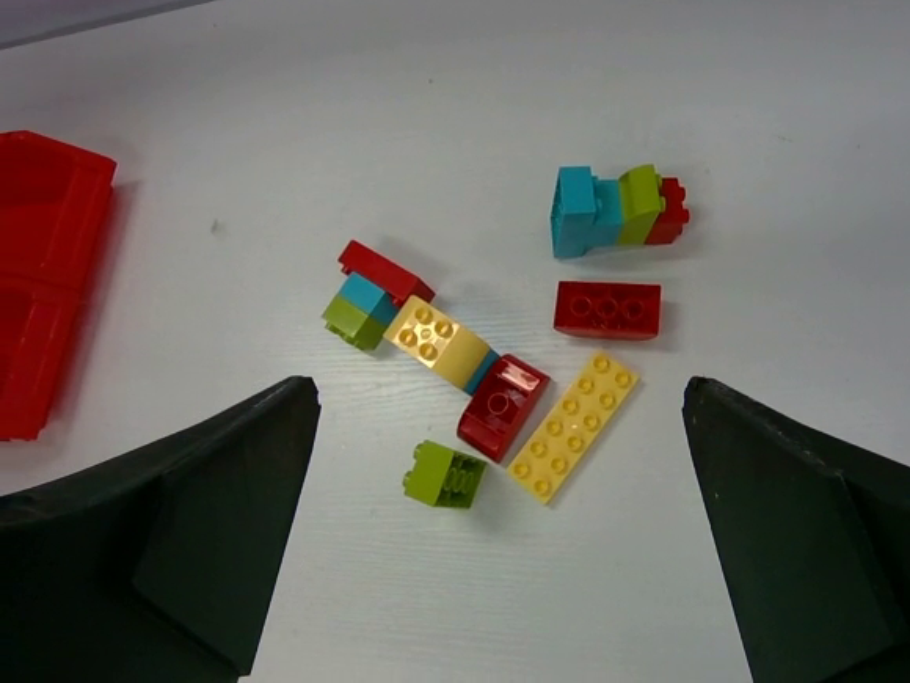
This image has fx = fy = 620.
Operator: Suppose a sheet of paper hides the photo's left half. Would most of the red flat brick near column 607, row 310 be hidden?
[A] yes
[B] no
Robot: [B] no
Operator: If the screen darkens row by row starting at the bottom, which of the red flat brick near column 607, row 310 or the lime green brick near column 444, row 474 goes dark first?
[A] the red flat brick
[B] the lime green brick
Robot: [B] the lime green brick
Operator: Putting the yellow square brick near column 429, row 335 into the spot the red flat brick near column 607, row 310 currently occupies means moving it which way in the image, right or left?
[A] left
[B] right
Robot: [B] right
